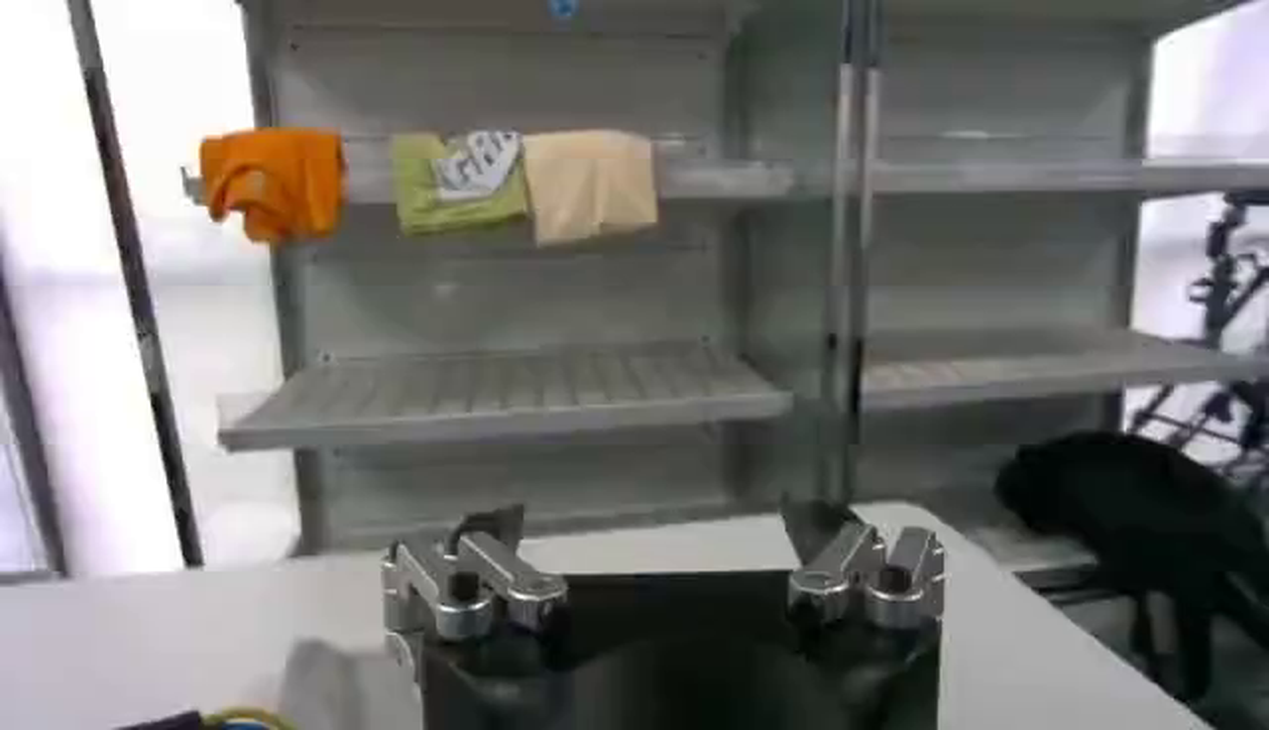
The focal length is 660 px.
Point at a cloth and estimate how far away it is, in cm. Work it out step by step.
Position in the image: (587, 167)
Edge pixels: (530, 191), (652, 177)
Size in pixels = √((652 - 530)² + (191 - 177)²) = 123 px
Actual size ≈ 18.5 cm
Depth = focal length · actual size / size in pixels = 660 · 18.5 / 123 = 99.3 cm
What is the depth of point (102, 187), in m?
1.431
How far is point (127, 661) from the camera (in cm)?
39.1
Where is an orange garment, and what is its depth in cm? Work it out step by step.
Position in the image: (270, 167)
Edge pixels: (205, 186), (342, 186)
Size in pixels = 342 - 205 = 137 px
Actual size ≈ 18.5 cm
Depth = focal length · actual size / size in pixels = 660 · 18.5 / 137 = 89.1 cm
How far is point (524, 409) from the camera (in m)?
1.063
